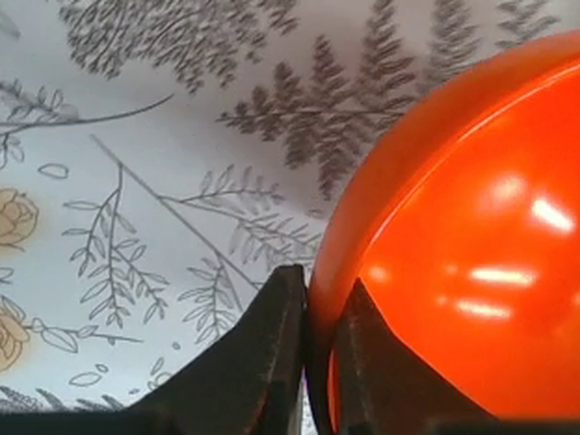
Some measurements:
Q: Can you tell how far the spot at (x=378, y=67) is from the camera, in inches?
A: 7.4 in
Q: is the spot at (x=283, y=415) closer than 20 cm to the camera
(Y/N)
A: Y
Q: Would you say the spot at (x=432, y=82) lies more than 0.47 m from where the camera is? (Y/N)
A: N
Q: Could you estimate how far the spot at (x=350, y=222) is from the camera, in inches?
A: 4.5 in
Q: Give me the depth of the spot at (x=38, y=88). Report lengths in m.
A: 0.174 m
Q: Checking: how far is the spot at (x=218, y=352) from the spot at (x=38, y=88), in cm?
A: 10.1 cm
